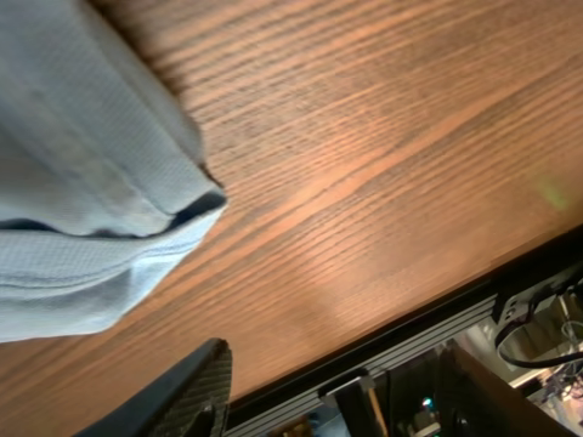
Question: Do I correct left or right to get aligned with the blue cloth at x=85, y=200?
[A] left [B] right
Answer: A

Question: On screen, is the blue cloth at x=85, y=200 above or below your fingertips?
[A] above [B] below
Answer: A

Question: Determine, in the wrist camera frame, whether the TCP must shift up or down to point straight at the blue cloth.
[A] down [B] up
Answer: B

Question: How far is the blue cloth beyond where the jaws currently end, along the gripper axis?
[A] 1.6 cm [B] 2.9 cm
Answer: A

